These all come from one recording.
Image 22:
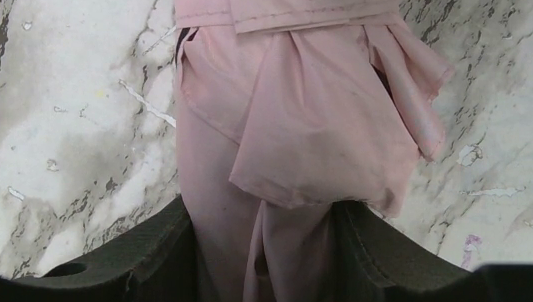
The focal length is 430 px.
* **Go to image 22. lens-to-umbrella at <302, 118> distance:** 9.1 cm
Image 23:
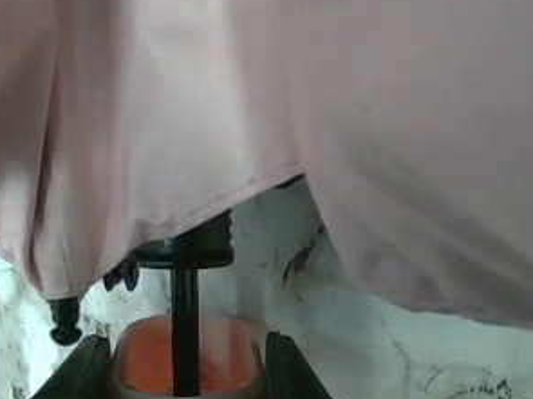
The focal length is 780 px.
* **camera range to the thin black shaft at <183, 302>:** 12.9 cm
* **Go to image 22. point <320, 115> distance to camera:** 9.1 cm
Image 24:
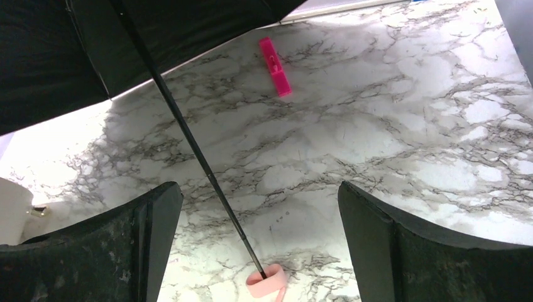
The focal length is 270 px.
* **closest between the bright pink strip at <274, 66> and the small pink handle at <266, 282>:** The small pink handle
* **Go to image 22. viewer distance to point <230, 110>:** 9.6 cm
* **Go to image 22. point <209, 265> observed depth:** 11.1 cm
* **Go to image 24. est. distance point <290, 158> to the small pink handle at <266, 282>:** 19.6 cm
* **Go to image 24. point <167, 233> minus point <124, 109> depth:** -50.0 cm
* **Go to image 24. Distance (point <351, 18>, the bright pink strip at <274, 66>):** 19.8 cm
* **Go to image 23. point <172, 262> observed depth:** 13.2 cm
